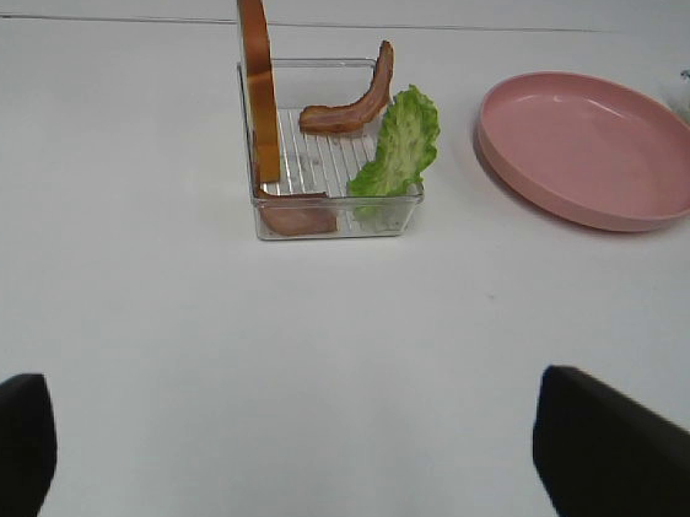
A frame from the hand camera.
On a round trip from its current spot to the lettuce leaf at <402, 146> and back, does the gripper's return leg head left in the camera view? -> yes
Does nudging the bread slice at <258, 96> toward the left edge of the picture mean closing in on the lettuce leaf at <402, 146> sideways? -> no
